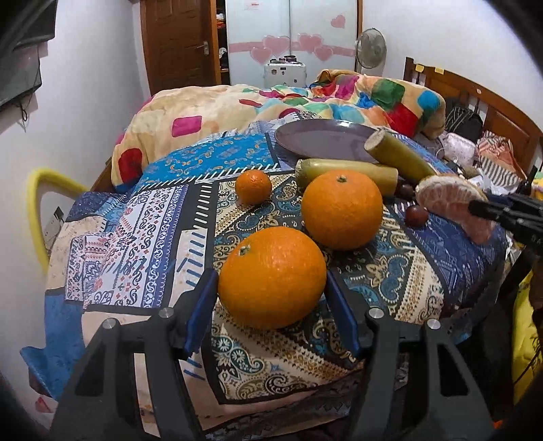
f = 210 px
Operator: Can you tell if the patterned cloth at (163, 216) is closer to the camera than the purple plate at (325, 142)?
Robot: yes
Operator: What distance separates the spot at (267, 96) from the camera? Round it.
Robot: around 86 centimeters
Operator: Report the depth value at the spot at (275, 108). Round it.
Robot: around 51 centimeters
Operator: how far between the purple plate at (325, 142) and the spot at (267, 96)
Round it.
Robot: around 71 centimeters
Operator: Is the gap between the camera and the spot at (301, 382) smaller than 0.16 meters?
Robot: yes
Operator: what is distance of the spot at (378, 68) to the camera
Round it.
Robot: around 143 centimeters
